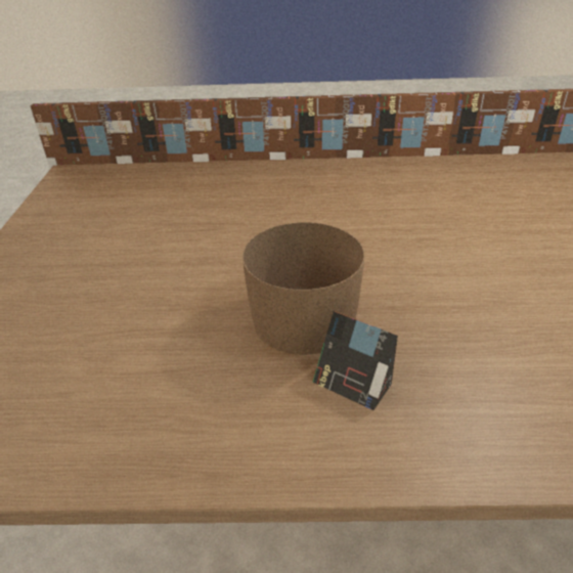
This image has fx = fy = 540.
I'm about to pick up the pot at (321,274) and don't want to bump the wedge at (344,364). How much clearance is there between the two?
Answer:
10 mm.
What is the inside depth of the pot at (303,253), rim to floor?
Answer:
128 mm.
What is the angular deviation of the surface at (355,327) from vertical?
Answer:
31 degrees.
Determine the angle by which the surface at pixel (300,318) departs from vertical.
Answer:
3 degrees.
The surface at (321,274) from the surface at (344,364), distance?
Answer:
221 mm.
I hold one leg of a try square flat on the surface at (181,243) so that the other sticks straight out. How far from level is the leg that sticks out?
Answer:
90 degrees.
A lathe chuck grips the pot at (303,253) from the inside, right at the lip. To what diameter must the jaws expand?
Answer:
180 mm.
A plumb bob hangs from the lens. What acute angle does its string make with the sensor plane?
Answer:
37 degrees.
